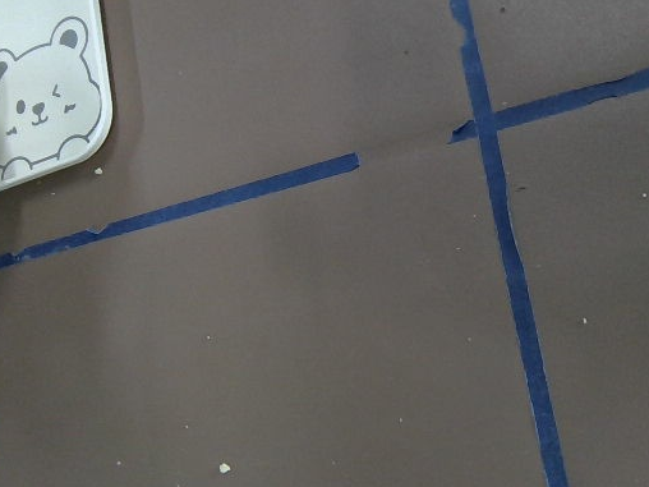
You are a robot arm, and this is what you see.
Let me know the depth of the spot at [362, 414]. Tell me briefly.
The estimated depth of the spot at [362, 414] from the camera is 32.7 cm.
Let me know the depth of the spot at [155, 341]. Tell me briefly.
The estimated depth of the spot at [155, 341] from the camera is 38.8 cm.
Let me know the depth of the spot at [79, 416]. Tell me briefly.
The estimated depth of the spot at [79, 416] from the camera is 40.9 cm.
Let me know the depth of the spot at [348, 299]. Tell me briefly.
The estimated depth of the spot at [348, 299] from the camera is 33.5 cm.
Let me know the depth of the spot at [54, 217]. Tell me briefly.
The estimated depth of the spot at [54, 217] from the camera is 43.2 cm.
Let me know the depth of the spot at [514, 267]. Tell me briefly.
The estimated depth of the spot at [514, 267] from the camera is 29.8 cm.
